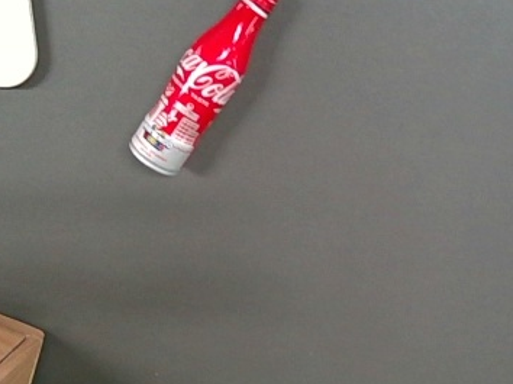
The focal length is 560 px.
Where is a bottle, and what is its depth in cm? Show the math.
Pixel: (212, 68)
Opposite edges: (181, 58), (234, 91)
Size in pixels = sqrt((234 - 181)^2 + (91 - 58)^2) = 62 px
Actual size ≈ 5.2 cm
Depth = focal length * actual size / size in pixels = 560 * 5.2 / 62 = 47.0 cm
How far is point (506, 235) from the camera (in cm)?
56.1
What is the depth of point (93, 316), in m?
0.619
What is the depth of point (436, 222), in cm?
56.0
